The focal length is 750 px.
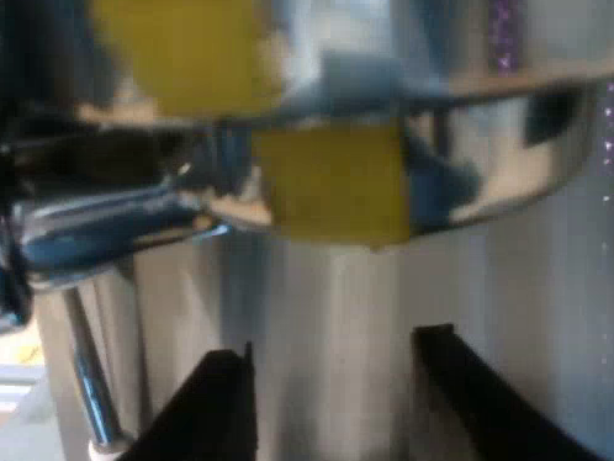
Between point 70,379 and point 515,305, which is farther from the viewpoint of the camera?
point 70,379

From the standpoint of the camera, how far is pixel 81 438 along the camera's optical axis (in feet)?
0.71

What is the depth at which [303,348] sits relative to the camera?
18.2 cm

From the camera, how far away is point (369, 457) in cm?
19.3

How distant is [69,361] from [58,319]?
13 mm

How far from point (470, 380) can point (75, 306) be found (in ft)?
0.40

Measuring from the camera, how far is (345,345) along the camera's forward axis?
17.9cm

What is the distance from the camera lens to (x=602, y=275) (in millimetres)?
164

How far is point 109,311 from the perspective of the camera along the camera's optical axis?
0.615 ft

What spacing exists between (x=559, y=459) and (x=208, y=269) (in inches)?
4.52

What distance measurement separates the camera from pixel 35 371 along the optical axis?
1.145ft

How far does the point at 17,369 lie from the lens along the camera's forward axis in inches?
13.93

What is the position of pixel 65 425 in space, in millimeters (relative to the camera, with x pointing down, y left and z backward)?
(56, 68, -217)

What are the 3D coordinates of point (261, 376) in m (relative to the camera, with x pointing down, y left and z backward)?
(0.036, 0.011, -0.188)

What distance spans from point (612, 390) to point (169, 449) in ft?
0.42

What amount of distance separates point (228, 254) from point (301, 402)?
4.4 centimetres

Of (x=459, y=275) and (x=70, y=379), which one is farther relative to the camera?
(x=70, y=379)

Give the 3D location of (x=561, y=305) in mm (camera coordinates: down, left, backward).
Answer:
(17, -57, -168)

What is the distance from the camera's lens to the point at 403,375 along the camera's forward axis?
0.18 metres

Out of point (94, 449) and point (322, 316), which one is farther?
point (94, 449)

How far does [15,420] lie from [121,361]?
11.5 cm
